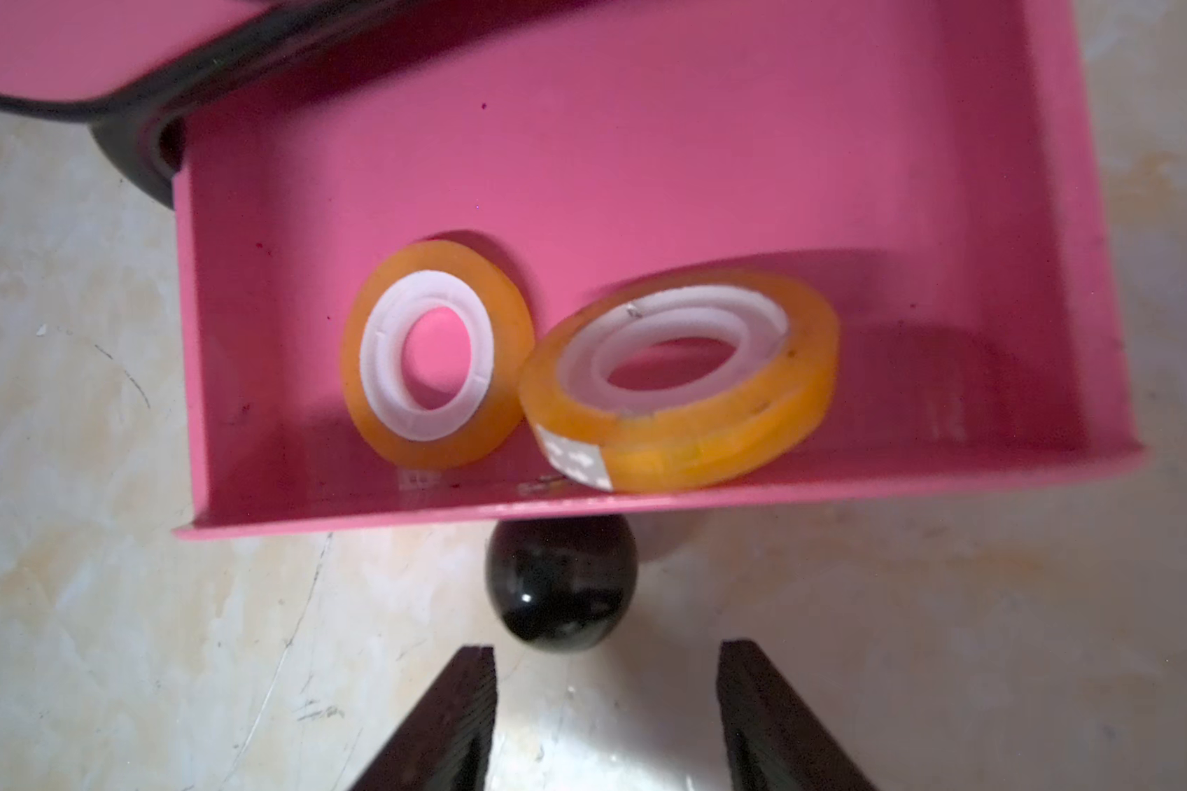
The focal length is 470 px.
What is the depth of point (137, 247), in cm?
20.3
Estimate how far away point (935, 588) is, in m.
0.097
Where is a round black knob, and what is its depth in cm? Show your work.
Position in the image: (562, 589)
Endpoints: (487, 589), (636, 581)
Apparent span = √((636 − 487)² + (589 − 581)²) = 149 px
True span ≈ 2.8 cm
Depth = focal length × true span / apparent span = 470 × 2.8 / 149 = 8.8 cm
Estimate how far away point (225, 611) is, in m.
0.157
